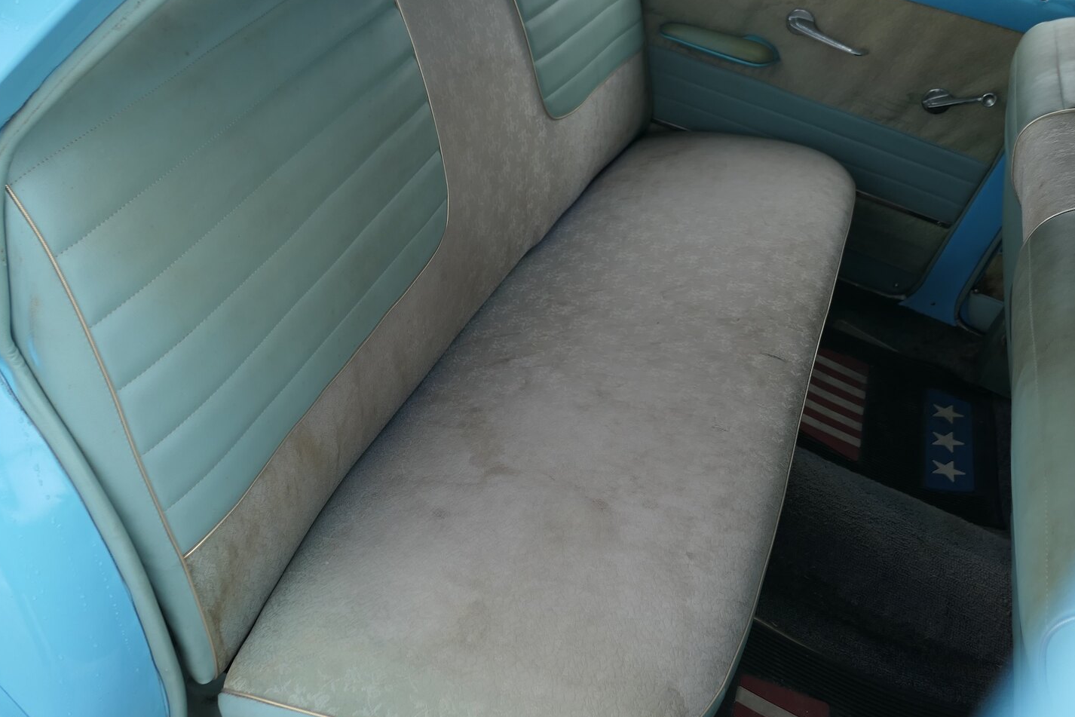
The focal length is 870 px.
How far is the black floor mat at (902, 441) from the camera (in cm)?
156.0
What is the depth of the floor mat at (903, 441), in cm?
156.0
